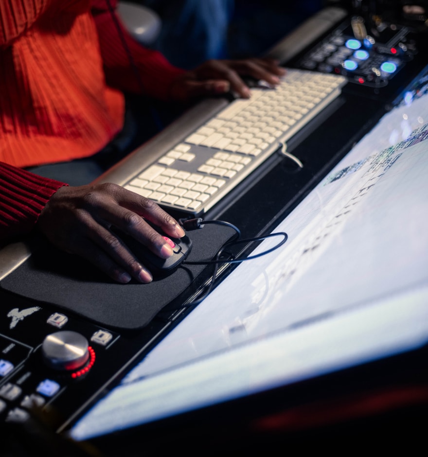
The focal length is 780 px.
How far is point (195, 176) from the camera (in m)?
1.111
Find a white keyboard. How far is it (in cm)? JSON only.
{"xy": [235, 143], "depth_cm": 117.7}
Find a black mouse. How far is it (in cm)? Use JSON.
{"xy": [154, 259], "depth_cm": 96.0}
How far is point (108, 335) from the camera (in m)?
0.902
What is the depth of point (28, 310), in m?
0.941
